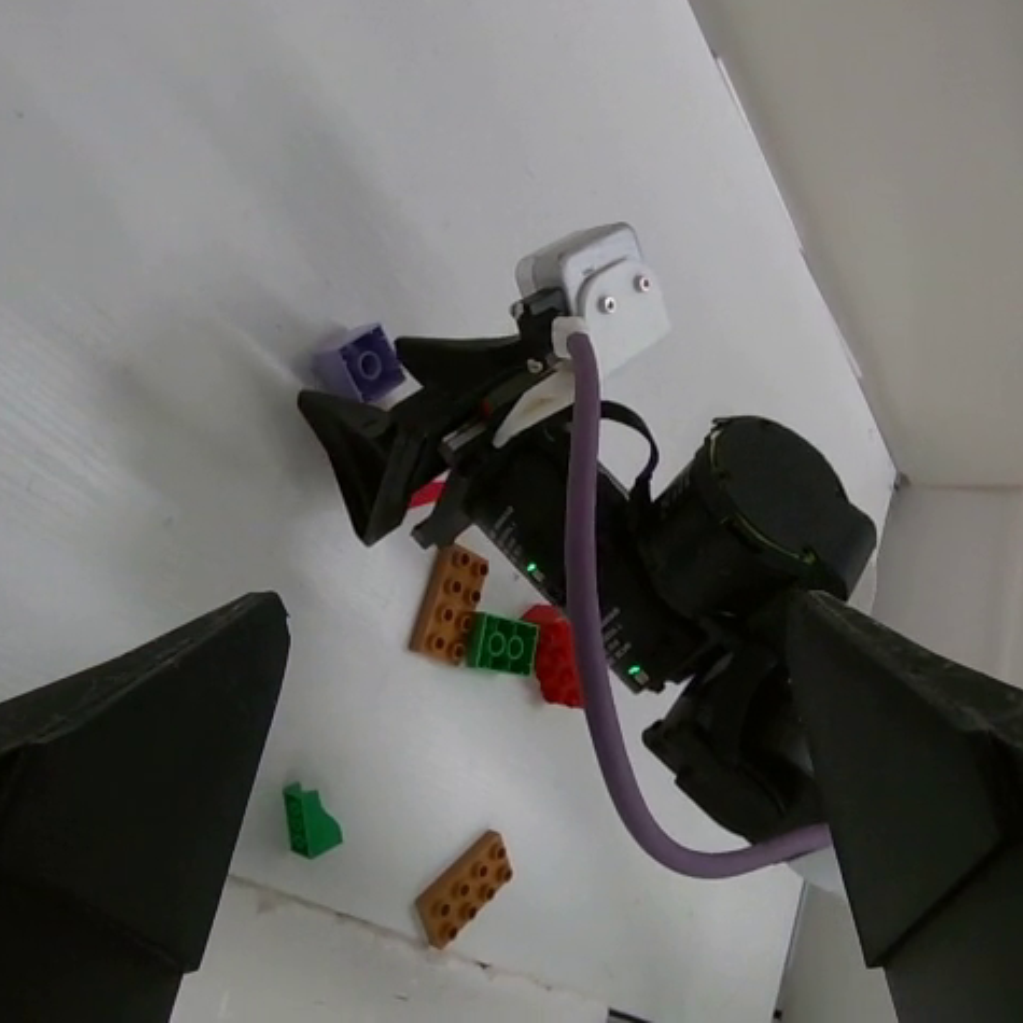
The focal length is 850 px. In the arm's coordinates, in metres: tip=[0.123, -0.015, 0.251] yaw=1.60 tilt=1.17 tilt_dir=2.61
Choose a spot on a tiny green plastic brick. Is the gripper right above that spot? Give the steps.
Tiny green plastic brick: at (502, 645)
Going straight down, the gripper lands at: (22, 569)
Gap right in the picture: about 0.238 m
Gap up in the picture: about -0.054 m
Picture right, in the arm's axes = (cos(yaw), sin(yaw)) = (cos(1.60), sin(1.60)) = (-0.029, 1.000)
Picture up, in the arm's axes = (-sin(yaw), cos(yaw)) = (-1.000, -0.029)
Move = gap right * picture right + gap up * picture up = 0.238 * (-0.029, 1.000) + (-0.054) * (-1.000, -0.029) = (0.047, 0.240) m
Target = tip + move = (0.123, -0.015) + (0.047, 0.240) = (0.170, 0.225) m
Length of the move = sqrt(0.047^2 + 0.240^2) = 0.245 m
Lined up (within 0.02 m)? 0.245 >= 0.02, so no
